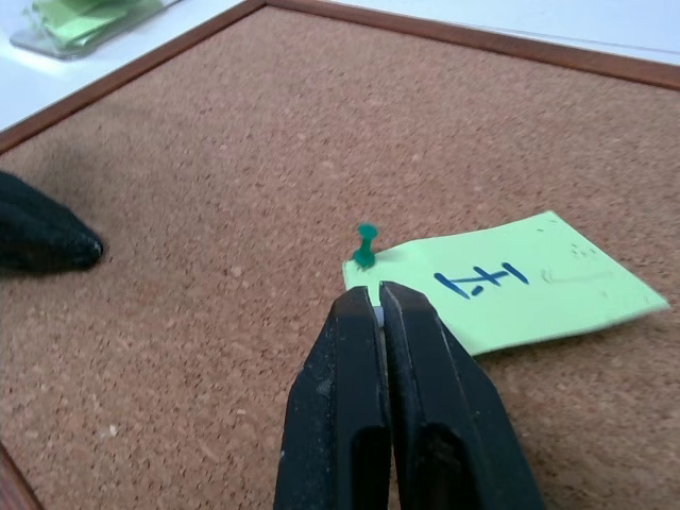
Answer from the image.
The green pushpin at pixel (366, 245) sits 132 mm from the camera.
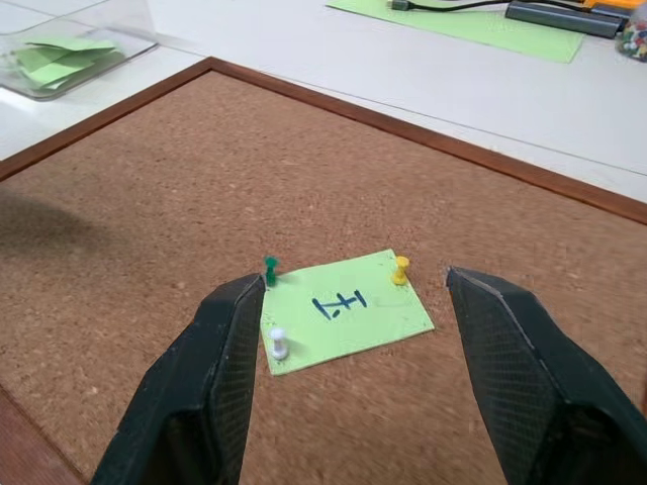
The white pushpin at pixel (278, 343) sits 168 mm from the camera.
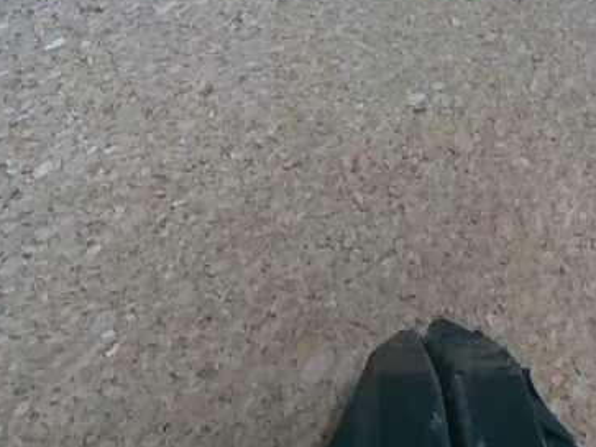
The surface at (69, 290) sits 110 mm from the camera.
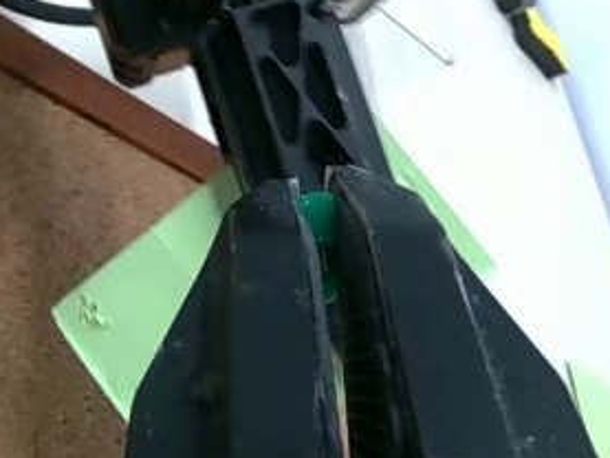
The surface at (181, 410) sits 68 mm from the camera.
